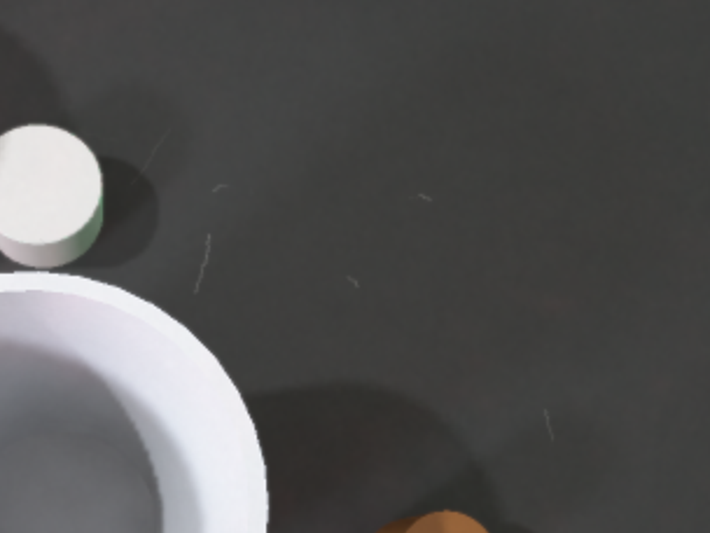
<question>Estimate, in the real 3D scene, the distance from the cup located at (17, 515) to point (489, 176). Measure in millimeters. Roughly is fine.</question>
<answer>149 mm</answer>
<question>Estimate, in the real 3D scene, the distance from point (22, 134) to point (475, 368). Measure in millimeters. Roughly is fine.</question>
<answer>127 mm</answer>
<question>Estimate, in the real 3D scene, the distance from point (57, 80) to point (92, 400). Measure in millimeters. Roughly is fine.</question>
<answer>97 mm</answer>
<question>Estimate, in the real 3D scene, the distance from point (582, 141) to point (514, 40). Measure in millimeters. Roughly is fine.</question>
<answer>34 mm</answer>
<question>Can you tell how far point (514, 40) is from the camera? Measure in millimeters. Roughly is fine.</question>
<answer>321 mm</answer>
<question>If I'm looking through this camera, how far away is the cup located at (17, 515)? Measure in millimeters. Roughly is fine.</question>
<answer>257 mm</answer>
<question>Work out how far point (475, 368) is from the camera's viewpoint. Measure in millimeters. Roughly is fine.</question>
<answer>293 mm</answer>
